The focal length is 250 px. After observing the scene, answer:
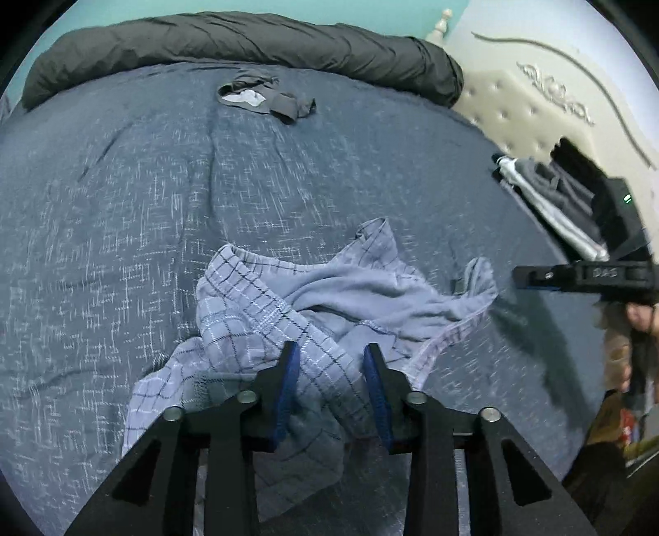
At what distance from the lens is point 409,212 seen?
294 mm

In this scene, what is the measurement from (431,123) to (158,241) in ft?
2.54

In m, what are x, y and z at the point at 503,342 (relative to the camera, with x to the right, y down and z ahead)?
(0.183, 0.064, 0.219)

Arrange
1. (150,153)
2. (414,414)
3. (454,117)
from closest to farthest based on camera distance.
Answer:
(414,414) → (150,153) → (454,117)

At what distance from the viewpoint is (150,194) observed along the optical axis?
18.0 cm

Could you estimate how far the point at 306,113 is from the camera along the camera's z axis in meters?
0.37

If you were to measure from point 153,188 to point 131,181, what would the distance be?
3.3 centimetres

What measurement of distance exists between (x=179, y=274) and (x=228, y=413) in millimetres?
128

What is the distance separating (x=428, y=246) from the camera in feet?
0.89

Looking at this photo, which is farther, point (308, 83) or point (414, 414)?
point (308, 83)

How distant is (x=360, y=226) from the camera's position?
9.27 inches

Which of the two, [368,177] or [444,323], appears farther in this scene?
[368,177]

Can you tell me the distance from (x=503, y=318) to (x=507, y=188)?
44.8 cm

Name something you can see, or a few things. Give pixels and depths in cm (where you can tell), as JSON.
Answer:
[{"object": "dark blue bed cover", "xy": [124, 206], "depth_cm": 16.3}, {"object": "small dark garment", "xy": [264, 97], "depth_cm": 36.1}, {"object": "cream headboard", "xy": [556, 103]}, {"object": "crumpled light blue checked garment", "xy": [330, 297], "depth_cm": 14.9}, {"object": "rolled dark duvet", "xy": [247, 41]}]

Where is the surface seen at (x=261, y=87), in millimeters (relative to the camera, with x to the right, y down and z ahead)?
(-138, -385, 383)

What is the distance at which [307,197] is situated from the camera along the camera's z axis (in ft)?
0.79

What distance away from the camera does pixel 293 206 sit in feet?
0.75

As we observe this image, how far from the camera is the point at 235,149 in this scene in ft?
0.83
